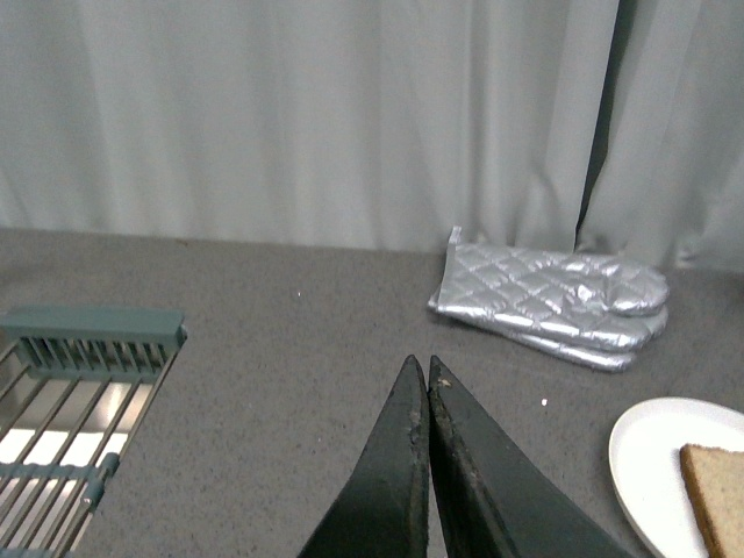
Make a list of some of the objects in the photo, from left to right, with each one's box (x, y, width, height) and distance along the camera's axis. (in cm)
white curtain: [0, 0, 744, 270]; 55.6 cm
green dish rack: [0, 306, 186, 252]; 47.6 cm
silver quilted oven mitt: [429, 227, 239, 143]; 51.0 cm
white plate: [609, 398, 135, 160]; 41.0 cm
bread slice: [680, 444, 64, 114]; 36.5 cm

